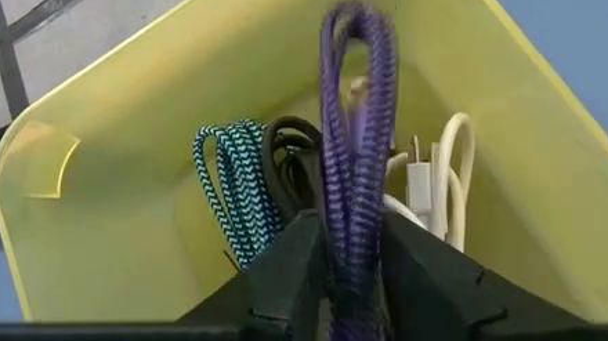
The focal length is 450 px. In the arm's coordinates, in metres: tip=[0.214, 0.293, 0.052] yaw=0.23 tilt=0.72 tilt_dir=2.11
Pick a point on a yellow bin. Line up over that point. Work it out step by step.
Yellow bin: pixel (115, 239)
Spot straight below the gripper: (352, 229)
Gap right in the picture ≈ -0.084 m
Gap up in the picture ≈ 0.003 m
Picture right, in the arm's axes = (cos(yaw), sin(yaw)) = (cos(0.23), sin(0.23)) = (0.974, 0.228)
Picture up, in the arm's axes = (-sin(yaw), cos(yaw)) = (-0.228, 0.974)
Move = gap right * picture right + gap up * picture up = -0.084 * (0.974, 0.228) + 0.003 * (-0.228, 0.974) = (-0.083, -0.016) m
Goal = tip + move = (0.214, 0.293) + (-0.083, -0.016) = (0.131, 0.277) m
Distance to move = sqrt((-0.083)^2 + (-0.016)^2) = 0.085 m
Already lined up (within 0.02 m)? 0.085 >= 0.02, so no
